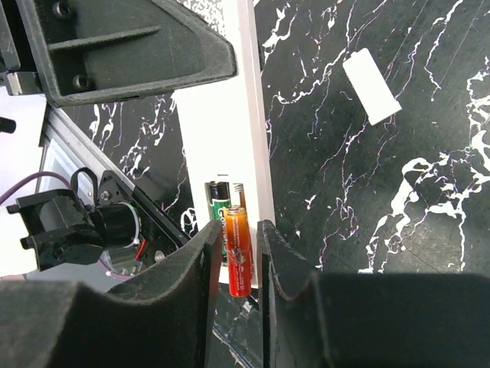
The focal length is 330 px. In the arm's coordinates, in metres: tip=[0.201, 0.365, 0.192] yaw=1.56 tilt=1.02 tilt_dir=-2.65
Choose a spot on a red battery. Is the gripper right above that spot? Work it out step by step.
Red battery: at (236, 229)
Where the gripper would land: (240, 226)
Offset right in the picture ≈ -0.002 m
Offset up in the picture ≈ -0.002 m
Picture right, in the arm's axes = (cos(yaw), sin(yaw)) = (cos(1.56), sin(1.56)) = (0.011, 1.000)
Picture up, in the arm's axes = (-sin(yaw), cos(yaw)) = (-1.000, 0.011)
Move = offset right · picture right + offset up · picture up = -0.002 · (0.011, 1.000) + (-0.002) · (-1.000, 0.011) = (0.002, -0.002) m
Goal = tip + move = (0.201, 0.365) + (0.002, -0.002) = (0.203, 0.363) m
Length of the move = √(0.002² + (-0.002)²) = 0.003 m
Lined up (within 0.02 m)? 0.003 < 0.02, so yes
